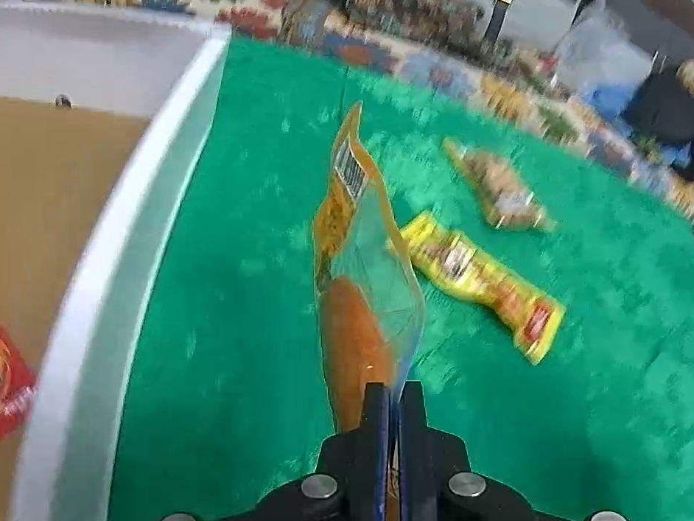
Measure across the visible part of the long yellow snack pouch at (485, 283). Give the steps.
True size ≈ 16.7 cm
Edges: (409, 223), (553, 338)
Apparent size = √((553 - 409)² + (338 - 223)²) = 184 px
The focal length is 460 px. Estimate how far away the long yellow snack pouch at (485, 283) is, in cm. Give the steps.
Distance = focal length · true size / apparent size = 460 · 16.7 / 184 = 41.8 cm
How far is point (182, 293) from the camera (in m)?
0.282
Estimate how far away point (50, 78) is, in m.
0.314
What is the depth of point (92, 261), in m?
0.164
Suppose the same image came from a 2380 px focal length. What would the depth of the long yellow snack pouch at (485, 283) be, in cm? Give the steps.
Distance = focal length · true size / apparent size = 2380 · 16.7 / 184 = 216.0 cm
